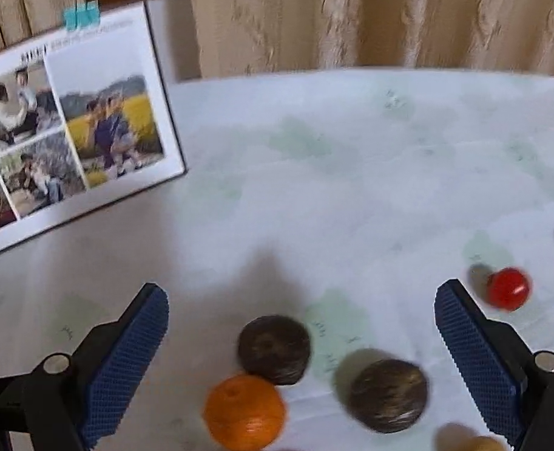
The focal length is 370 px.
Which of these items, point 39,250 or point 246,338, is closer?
point 246,338

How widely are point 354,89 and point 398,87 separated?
2.07 inches

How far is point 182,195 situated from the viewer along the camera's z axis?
28.6 cm

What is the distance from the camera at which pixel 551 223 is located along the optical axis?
0.254m

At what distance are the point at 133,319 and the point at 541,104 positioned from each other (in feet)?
1.661

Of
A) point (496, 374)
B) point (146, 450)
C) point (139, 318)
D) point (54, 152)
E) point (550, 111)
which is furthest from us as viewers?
point (550, 111)

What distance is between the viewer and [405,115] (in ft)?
1.140

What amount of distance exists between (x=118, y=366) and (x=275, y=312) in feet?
0.483

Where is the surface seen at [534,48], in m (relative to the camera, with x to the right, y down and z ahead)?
(0.557, -0.369, 0.596)

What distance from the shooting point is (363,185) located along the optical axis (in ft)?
0.945

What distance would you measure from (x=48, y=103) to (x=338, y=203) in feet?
0.751

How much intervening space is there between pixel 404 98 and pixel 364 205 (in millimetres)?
166

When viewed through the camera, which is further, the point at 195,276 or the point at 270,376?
the point at 195,276

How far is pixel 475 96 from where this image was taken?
0.378 m

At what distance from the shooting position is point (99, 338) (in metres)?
0.082

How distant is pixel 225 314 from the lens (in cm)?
22.0

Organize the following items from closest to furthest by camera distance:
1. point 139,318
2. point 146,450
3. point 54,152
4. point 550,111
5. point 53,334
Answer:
point 139,318
point 146,450
point 53,334
point 54,152
point 550,111

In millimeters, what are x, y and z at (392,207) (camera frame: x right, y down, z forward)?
(87, -13, 273)

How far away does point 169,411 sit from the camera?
0.180 m

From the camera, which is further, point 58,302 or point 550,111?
point 550,111

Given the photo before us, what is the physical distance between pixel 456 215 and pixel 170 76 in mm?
564

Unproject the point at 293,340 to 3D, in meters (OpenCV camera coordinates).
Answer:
(0.008, 0.059, 0.186)

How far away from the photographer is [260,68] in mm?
591
